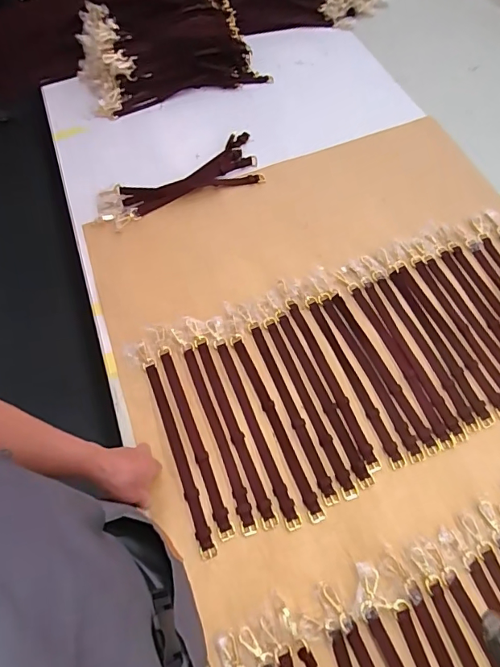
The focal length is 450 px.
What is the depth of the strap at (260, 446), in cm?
67.9
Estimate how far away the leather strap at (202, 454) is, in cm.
66.9
